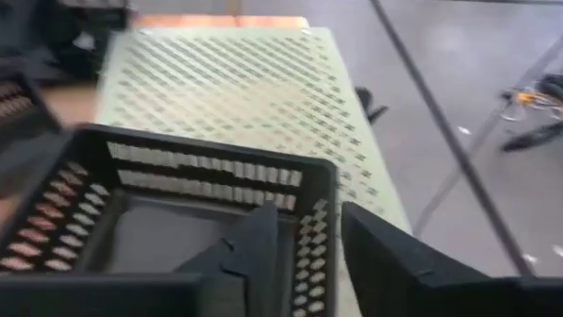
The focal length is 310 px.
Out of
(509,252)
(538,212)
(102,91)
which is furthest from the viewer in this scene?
(538,212)

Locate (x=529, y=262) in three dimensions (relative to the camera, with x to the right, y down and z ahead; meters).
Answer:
(1.073, 0.451, 1.289)

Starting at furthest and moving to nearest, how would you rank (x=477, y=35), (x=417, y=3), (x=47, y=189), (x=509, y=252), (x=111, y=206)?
(x=417, y=3), (x=477, y=35), (x=509, y=252), (x=111, y=206), (x=47, y=189)

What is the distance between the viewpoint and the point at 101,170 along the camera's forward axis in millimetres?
192

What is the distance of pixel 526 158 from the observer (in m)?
1.636

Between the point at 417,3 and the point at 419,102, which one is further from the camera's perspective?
the point at 417,3

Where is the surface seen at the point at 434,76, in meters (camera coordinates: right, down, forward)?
(1.004, -0.536, 1.987)

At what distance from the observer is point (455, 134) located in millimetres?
1691

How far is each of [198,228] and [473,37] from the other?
282.6 centimetres

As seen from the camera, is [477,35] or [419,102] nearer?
[419,102]

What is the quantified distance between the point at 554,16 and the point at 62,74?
3.731m

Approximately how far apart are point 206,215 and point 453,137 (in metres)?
1.785

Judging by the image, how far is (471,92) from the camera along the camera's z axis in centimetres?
193.3

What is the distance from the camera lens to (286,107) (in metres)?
0.271

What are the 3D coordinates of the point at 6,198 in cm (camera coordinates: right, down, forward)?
(-32.1, 4.7, 35.6)

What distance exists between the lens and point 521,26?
250.6 centimetres

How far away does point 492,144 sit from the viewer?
1678 millimetres

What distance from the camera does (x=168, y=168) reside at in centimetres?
19.0

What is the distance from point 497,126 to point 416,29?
99.6 centimetres

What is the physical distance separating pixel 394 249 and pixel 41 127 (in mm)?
499

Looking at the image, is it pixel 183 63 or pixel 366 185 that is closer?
pixel 366 185

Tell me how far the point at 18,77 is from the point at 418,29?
8.264 feet

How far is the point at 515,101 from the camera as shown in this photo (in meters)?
1.927
